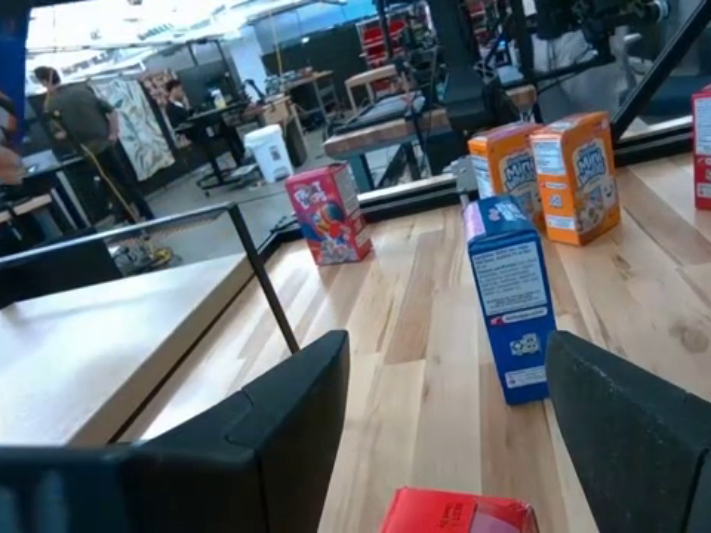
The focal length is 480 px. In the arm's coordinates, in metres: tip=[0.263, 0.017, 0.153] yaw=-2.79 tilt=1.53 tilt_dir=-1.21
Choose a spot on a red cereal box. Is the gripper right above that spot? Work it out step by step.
Red cereal box: pixel (428, 511)
Spot straight below the gripper: (494, 485)
Gap right in the image ≈ -0.018 m
Gap up in the image ≈ -0.005 m
Image right, in the arm's axes = (cos(yaw), sin(yaw)) = (cos(-2.79), sin(-2.79)) = (-0.939, -0.344)
Image up, in the arm's axes = (-sin(yaw), cos(yaw)) = (0.344, -0.939)
Move = gap right * image right + gap up * image up = -0.018 * (-0.939, -0.344) + (-0.005) * (0.344, -0.939) = (0.015, 0.011) m
Target = tip + move = (0.263, 0.017) + (0.015, 0.011) = (0.278, 0.028) m
Length of the move = sqrt(0.015^2 + 0.011^2) = 0.019 m
Lined up (within 0.02 m)? 0.019 < 0.02, so yes
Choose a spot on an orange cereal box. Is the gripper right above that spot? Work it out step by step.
Orange cereal box: pixel (573, 154)
Spot straight below the gripper: (494, 485)
Gap right in the image ≈ 0.138 m
Gap up in the image ≈ 0.385 m
Image right, in the arm's axes = (cos(yaw), sin(yaw)) = (cos(-2.79), sin(-2.79)) = (-0.939, -0.344)
Image up, in the arm's axes = (-sin(yaw), cos(yaw)) = (0.344, -0.939)
Move = gap right * image right + gap up * image up = 0.138 * (-0.939, -0.344) + 0.385 * (0.344, -0.939) = (0.003, -0.409) m
Target = tip + move = (0.263, 0.017) + (0.003, -0.409) = (0.266, -0.392) m
Length of the move = sqrt(0.003^2 + (-0.409)^2) = 0.409 m
Lined up (within 0.02 m)? 0.409 >= 0.02, so no
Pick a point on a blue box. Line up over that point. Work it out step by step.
Blue box: pixel (504, 245)
Spot straight below the gripper: (494, 485)
Gap right in the image ≈ 0.032 m
Gap up in the image ≈ 0.165 m
Image right, in the arm's axes = (cos(yaw), sin(yaw)) = (cos(-2.79), sin(-2.79)) = (-0.939, -0.344)
Image up, in the arm's axes = (-sin(yaw), cos(yaw)) = (0.344, -0.939)
Move = gap right * image right + gap up * image up = 0.032 * (-0.939, -0.344) + 0.165 * (0.344, -0.939) = (0.027, -0.166) m
Target = tip + move = (0.263, 0.017) + (0.027, -0.166) = (0.290, -0.149) m
Length of the move = sqrt(0.027^2 + (-0.166)^2) = 0.168 m
Already lined up (within 0.02 m)? 0.168 >= 0.02, so no
